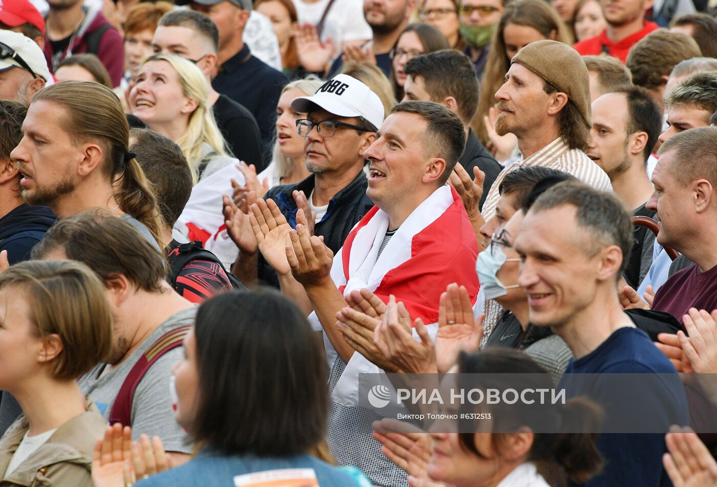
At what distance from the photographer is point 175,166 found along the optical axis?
975cm

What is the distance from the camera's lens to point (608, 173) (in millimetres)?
11477

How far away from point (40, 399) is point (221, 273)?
6.87 ft

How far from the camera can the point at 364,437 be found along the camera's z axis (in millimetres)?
8414

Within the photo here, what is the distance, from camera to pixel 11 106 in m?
10.0

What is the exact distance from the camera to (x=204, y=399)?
4.57 meters

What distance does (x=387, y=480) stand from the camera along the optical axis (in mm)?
8211

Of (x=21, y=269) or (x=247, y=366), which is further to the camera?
(x=21, y=269)

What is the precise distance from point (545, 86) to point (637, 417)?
457 cm

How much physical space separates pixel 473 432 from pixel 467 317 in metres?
1.90

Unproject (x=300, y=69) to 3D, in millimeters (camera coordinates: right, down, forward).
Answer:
(-604, -1800, 19719)

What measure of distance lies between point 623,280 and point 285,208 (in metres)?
2.63

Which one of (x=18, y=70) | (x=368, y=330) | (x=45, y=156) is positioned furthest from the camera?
(x=18, y=70)

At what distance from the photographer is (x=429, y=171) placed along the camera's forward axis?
9.34 metres

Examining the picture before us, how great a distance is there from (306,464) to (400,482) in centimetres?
364

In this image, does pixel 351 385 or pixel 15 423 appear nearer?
pixel 15 423

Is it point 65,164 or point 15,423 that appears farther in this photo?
point 65,164

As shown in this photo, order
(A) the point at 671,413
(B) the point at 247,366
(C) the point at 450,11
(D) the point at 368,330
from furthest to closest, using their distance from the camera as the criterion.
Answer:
(C) the point at 450,11 → (D) the point at 368,330 → (A) the point at 671,413 → (B) the point at 247,366

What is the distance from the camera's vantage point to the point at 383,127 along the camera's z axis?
31.5 feet

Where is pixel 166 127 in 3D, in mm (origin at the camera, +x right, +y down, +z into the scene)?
(-1387, -835, 13734)

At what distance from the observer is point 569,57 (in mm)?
9953

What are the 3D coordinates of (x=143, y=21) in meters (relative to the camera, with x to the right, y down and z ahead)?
(-2.09, -2.16, 18.47)

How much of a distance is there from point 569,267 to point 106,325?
59.9 inches
